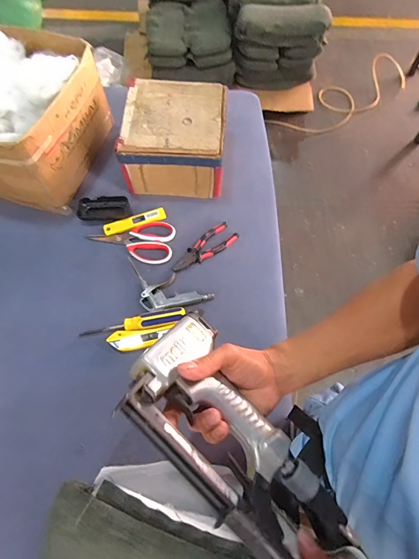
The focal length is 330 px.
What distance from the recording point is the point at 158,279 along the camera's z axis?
2.178 ft

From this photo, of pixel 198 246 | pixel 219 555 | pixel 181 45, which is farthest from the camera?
pixel 181 45

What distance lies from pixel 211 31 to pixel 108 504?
2.12 m

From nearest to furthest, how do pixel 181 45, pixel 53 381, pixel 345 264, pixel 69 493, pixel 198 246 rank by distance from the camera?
pixel 69 493 < pixel 53 381 < pixel 198 246 < pixel 345 264 < pixel 181 45

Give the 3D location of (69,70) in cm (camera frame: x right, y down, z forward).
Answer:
(-26.6, -39.8, 62.9)

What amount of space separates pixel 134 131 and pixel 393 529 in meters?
0.72

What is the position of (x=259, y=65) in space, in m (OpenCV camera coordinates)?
(0.276, -1.192, 1.839)

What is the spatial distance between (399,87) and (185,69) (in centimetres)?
136.2

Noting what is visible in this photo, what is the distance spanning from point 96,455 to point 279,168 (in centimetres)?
162.3

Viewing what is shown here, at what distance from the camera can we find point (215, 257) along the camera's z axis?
0.69 meters

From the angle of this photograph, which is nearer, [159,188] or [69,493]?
[69,493]

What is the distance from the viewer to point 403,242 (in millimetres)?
1518

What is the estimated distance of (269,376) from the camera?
0.35 meters

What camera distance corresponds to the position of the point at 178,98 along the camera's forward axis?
2.338ft

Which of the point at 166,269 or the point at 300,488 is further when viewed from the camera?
the point at 166,269

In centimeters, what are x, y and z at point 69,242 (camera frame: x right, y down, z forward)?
(-29.5, -7.7, 69.7)

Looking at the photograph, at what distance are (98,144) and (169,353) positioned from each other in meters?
0.68

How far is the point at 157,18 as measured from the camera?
1782mm

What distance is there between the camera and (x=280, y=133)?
1.88 meters

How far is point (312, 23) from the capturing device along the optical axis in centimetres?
163.3

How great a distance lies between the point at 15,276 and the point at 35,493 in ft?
1.33

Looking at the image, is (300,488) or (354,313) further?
(354,313)

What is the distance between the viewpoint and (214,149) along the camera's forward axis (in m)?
0.66
